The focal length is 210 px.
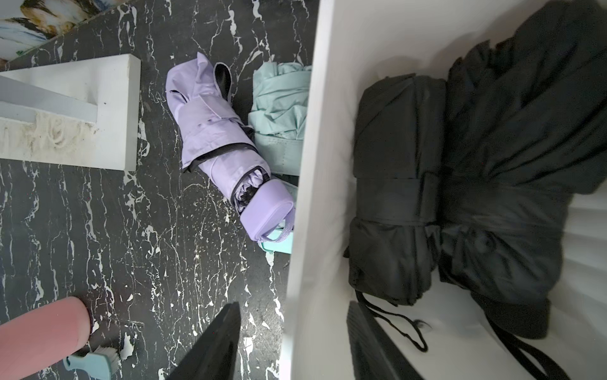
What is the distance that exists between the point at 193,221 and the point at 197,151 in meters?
0.129

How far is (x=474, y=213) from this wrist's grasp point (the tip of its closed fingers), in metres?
0.117

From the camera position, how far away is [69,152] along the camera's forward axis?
1.108 feet

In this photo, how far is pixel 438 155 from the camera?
0.462ft

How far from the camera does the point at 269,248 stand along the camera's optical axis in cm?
22.4

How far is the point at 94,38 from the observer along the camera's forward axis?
1.108 ft

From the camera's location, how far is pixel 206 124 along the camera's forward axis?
0.192 metres

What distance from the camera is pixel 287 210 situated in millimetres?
186

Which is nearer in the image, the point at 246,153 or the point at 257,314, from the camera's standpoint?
the point at 246,153

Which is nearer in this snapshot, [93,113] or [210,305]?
[210,305]

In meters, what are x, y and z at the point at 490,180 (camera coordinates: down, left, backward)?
(-0.007, -0.112, -0.120)

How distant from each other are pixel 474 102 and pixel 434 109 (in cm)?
2.0

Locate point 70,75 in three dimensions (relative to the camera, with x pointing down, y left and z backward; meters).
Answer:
(-0.171, 0.350, -0.331)

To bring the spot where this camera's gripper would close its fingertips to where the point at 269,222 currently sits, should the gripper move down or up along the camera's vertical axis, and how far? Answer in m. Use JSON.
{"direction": "up", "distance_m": 0.027}

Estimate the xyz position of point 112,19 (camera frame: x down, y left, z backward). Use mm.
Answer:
(-247, 278, -324)

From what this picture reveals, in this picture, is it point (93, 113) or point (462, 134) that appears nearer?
point (462, 134)

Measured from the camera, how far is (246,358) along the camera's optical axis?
26.1cm

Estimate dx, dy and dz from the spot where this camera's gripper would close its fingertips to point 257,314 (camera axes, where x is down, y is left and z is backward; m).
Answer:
(0.086, 0.045, -0.161)

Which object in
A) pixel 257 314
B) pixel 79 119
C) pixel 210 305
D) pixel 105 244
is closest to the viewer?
pixel 257 314

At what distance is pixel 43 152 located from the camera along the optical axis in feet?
1.178

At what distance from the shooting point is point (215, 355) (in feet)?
0.215

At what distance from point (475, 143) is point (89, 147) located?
1.521 feet

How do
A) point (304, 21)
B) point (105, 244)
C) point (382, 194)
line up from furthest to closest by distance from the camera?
point (105, 244) → point (304, 21) → point (382, 194)

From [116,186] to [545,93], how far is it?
0.460 m

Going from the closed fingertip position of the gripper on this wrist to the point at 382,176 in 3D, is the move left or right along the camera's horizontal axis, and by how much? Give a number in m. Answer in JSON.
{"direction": "right", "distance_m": 0.064}

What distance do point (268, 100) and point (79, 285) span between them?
0.442 m
